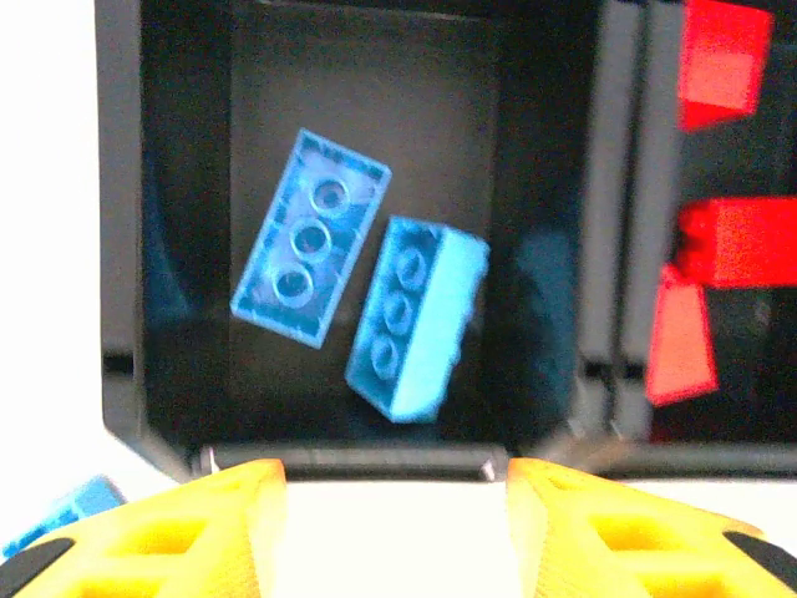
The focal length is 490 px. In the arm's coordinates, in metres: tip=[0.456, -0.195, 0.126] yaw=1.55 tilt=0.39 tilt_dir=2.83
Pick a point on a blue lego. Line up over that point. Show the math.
Blue lego: pixel (330, 192)
Spot straight below the gripper: (367, 383)
Gap right in the image ≈ -0.011 m
Gap up in the image ≈ 0.066 m
Image right, in the arm's axes = (cos(yaw), sin(yaw)) = (cos(1.55), sin(1.55)) = (0.021, 1.000)
Image up, in the arm's axes = (-sin(yaw), cos(yaw)) = (-1.000, 0.021)
Move = gap right × image right + gap up × image up = -0.011 × (0.021, 1.000) + 0.066 × (-1.000, 0.021) = (-0.066, -0.010) m
Goal = tip + move = (0.456, -0.195) + (-0.066, -0.010) = (0.390, -0.205) m
Length of the move = √((-0.066)² + (-0.010)²) = 0.067 m
Lined up already (within 0.02 m)? 0.067 ≥ 0.02, so no
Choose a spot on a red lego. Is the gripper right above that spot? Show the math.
Red lego: pixel (726, 36)
Spot straight below the gripper: (367, 383)
Gap right in the image ≈ 0.116 m
Gap up in the image ≈ 0.113 m
Image right, in the arm's axes = (cos(yaw), sin(yaw)) = (cos(1.55), sin(1.55)) = (0.021, 1.000)
Image up, in the arm's axes = (-sin(yaw), cos(yaw)) = (-1.000, 0.021)
Move = gap right × image right + gap up × image up = 0.116 × (0.021, 1.000) + 0.113 × (-1.000, 0.021) = (-0.111, 0.118) m
Goal = tip + move = (0.456, -0.195) + (-0.111, 0.118) = (0.345, -0.077) m
Length of the move = √((-0.111)² + 0.118²) = 0.162 m
Lined up (within 0.02 m)? 0.162 ≥ 0.02, so no
